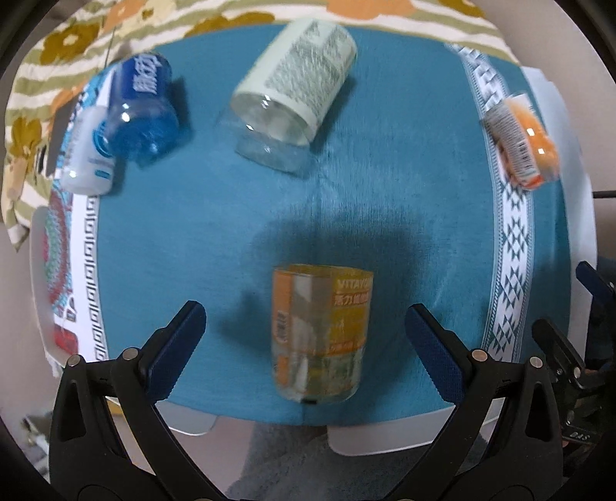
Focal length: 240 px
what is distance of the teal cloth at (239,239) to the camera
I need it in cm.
approx. 17.2 cm
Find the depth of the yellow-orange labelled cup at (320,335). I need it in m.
approx. 0.110 m
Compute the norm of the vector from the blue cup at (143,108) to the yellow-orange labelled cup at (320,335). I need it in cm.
approx. 19.0 cm
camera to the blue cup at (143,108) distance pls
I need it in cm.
approx. 12.4 cm
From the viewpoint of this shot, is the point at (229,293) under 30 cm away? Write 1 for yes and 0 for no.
1
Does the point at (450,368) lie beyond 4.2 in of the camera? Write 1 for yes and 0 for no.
0
